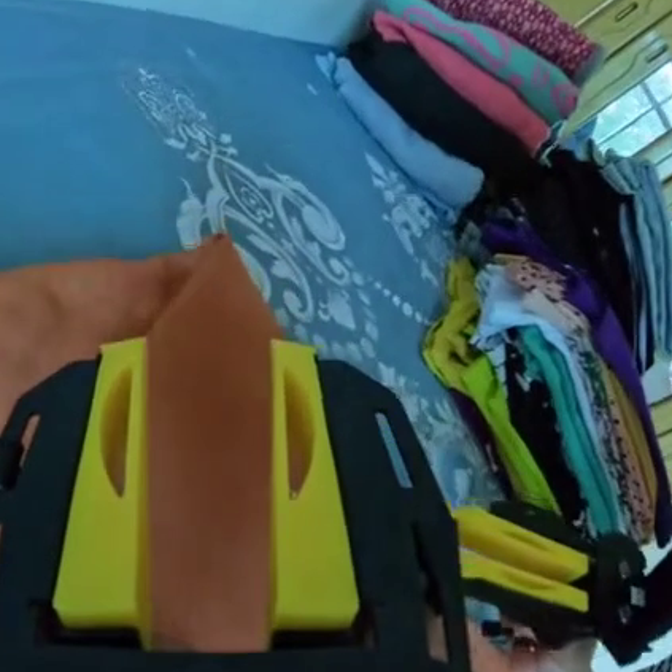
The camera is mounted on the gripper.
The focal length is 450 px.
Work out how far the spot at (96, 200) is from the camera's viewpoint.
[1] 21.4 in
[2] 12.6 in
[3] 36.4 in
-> [2]
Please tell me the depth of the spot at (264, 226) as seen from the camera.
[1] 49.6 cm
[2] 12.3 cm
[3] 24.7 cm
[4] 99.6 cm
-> [1]
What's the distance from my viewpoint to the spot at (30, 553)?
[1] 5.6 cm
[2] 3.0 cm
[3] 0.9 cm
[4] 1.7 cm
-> [1]
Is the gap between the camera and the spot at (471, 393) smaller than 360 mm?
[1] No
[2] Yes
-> [1]
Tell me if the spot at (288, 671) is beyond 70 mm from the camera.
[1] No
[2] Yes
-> [1]
